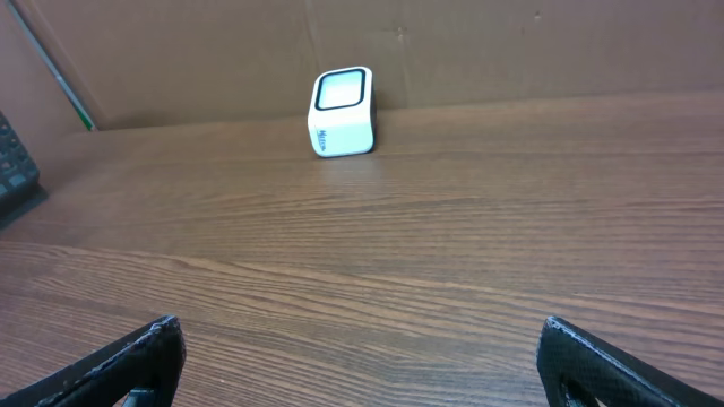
The brown cardboard wall near column 510, row 45 appears at a camera distance of 21.0 inches.
Of the pair the spot at column 501, row 234 and the spot at column 445, row 41, the one farther out is the spot at column 445, row 41.
Out of the spot at column 427, row 362 and the spot at column 447, row 54, closest to the camera is the spot at column 427, row 362.
The spot at column 213, row 263 has a depth from the camera of 15.5 inches.
